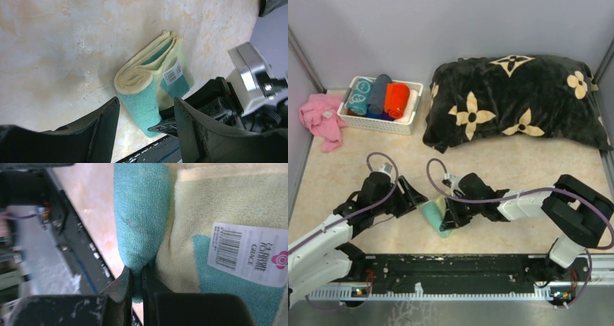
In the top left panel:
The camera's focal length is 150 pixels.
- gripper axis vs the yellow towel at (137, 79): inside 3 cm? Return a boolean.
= True
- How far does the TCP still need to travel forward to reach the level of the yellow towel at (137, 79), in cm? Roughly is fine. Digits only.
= 3
